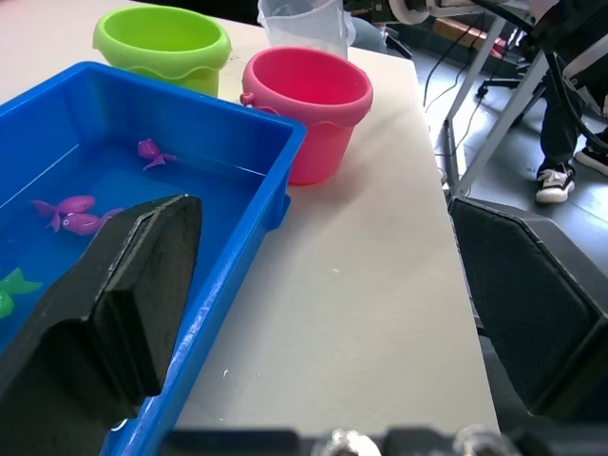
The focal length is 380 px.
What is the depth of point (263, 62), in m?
0.365
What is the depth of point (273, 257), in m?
0.311
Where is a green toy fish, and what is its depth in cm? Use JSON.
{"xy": [20, 287], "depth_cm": 23.2}
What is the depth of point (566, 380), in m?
0.062
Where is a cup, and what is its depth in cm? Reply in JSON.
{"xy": [169, 33], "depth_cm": 39.6}
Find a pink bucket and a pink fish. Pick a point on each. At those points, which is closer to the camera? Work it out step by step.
Pink bucket: pixel (309, 85), depth: about 39.9 cm
Pink fish: pixel (148, 151), depth: about 33.4 cm
Depths: 33.4 < 39.9
Closer: pink fish
